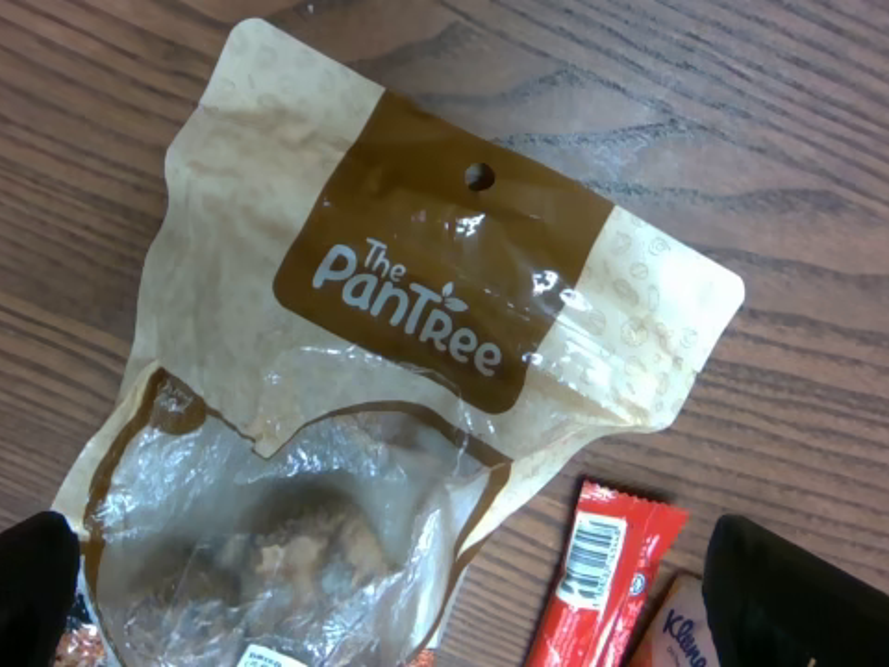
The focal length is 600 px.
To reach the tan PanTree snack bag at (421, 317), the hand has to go right.
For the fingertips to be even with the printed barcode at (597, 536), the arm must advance 71 mm.
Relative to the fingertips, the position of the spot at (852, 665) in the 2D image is lower.
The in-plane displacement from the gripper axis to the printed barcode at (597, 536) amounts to 68 mm right and 68 mm down.
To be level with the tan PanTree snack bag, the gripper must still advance 70 mm.
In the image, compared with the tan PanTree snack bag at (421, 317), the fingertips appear lower.
